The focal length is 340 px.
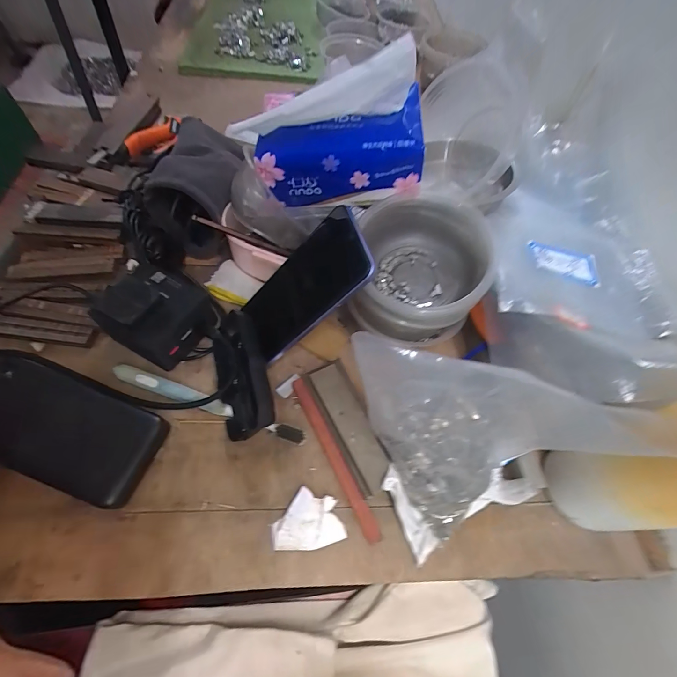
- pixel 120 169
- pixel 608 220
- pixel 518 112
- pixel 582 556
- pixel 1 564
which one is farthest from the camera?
pixel 120 169

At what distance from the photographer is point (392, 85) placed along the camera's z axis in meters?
0.243

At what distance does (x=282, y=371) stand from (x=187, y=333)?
0.094 m

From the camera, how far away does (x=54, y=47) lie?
1.876 meters

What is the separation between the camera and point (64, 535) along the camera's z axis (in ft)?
0.831

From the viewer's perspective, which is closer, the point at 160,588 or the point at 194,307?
the point at 160,588

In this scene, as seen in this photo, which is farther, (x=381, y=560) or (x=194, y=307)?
(x=194, y=307)

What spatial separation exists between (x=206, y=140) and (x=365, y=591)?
18.46 inches

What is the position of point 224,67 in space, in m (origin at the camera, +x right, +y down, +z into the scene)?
(-0.197, -0.471, 0.595)

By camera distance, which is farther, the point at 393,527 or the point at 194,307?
the point at 194,307

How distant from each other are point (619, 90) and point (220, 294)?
1.409ft

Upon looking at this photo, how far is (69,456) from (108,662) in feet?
0.477

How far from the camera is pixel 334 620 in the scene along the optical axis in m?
0.264

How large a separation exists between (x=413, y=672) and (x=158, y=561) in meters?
0.206

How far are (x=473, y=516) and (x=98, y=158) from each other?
580 millimetres

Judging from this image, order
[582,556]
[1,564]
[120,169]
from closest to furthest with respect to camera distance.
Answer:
1. [1,564]
2. [582,556]
3. [120,169]

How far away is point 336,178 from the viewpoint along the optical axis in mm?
294

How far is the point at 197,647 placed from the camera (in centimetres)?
24.8

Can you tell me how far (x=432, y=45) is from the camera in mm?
601

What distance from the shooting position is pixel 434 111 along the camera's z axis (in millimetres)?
378

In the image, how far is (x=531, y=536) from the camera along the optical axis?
28.1 cm

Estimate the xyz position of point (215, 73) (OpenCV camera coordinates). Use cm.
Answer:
(-21.3, -46.0, 59.3)

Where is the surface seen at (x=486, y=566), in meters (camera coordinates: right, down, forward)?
(0.117, 0.179, 0.269)
